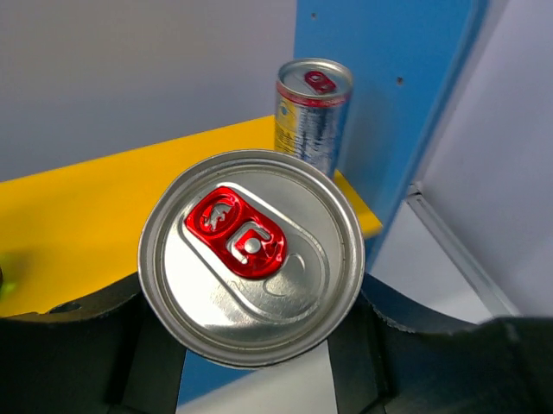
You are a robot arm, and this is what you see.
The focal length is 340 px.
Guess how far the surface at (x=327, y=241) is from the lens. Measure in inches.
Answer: ~3.5 inches
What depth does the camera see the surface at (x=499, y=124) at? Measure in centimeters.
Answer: ~55.0 centimeters
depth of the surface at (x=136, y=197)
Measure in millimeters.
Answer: ~327 millimeters
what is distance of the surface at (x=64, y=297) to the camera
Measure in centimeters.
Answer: ~26.0 centimeters
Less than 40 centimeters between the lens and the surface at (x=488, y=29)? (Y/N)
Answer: N
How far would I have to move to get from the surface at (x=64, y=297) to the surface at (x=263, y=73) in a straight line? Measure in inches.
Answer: ~14.2 inches
